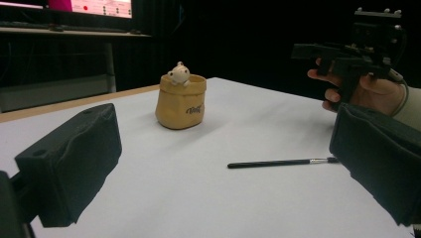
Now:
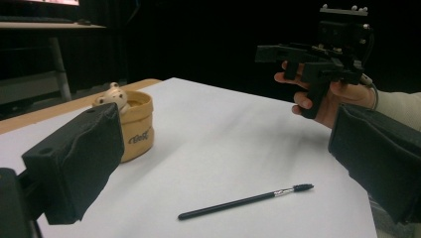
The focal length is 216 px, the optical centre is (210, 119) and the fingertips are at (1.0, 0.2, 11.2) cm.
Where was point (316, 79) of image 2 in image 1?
[345, 73]
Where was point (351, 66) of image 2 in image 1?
[381, 63]
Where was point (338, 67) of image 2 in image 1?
[367, 63]
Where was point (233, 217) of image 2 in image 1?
[273, 171]
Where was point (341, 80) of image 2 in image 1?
[370, 75]
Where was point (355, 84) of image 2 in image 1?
[384, 79]
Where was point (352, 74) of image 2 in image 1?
[381, 70]
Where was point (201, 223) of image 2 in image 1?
[246, 172]
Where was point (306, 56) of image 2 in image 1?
[338, 53]
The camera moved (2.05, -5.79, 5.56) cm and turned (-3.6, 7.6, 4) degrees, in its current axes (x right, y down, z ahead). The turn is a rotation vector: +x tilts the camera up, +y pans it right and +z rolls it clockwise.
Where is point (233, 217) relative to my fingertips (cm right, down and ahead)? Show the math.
Same point in image 1: (273, 171)
Lens distortion: small
Without the rotation = (273, 171) rotated by (3.6, -7.6, -4) degrees = (245, 152)
Disparity in y = 152 - 217 = -65 px
Pixels from centre = 152 - 119 = 33 px
Depth = (focal length × move down - pixels from centre × move ahead) / disparity = (216 × (-5.79) - 33 × 5.56) / (-65) = (-1250.64 - 183.48) / (-65) = -1434.12 / (-65) = 22.1 cm
Right of the camera = (x - centre x) × depth / focal length = (233 - 210) × 22.1 / 216 = 2.4 cm
Down from the camera = (y - centre y) × depth / focal length = (217 - 119) × 22.1 / 216 = 10.0 cm
From the fingertips = (right, down, depth) - fingertips = (2.4, 10.0, 22.1) - (1.0, 0.2, 11.2) = (1.4, 9.8, 10.9) cm
Would the fingertips close on that exact spot? no
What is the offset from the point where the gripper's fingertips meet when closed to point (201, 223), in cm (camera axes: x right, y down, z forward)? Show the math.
Same point in image 1: (246, 172)
Lens distortion: small
Without the rotation = (246, 172) rotated by (3.6, -7.6, -4) degrees = (220, 156)
Disparity in y = 156 - 223 = -67 px
Pixels from centre = 156 - 119 = 37 px
Depth = (focal length × move down - pixels from centre × move ahead) / disparity = (216 × (-5.79) - 37 × 5.56) / (-67) = (-1250.64 - 205.72) / (-67) = -1456.36 / (-67) = 21.7 cm
Right of the camera = (x - centre x) × depth / focal length = (201 - 210) × 21.7 / 216 = -0.9 cm
Down from the camera = (y - centre y) × depth / focal length = (223 - 119) × 21.7 / 216 = 10.4 cm
From the fingertips = (right, down, depth) - fingertips = (-0.9, 10.4, 21.7) - (1.0, 0.2, 11.2) = (-1.9, 10.2, 10.5) cm
Would the fingertips close on that exact spot? no
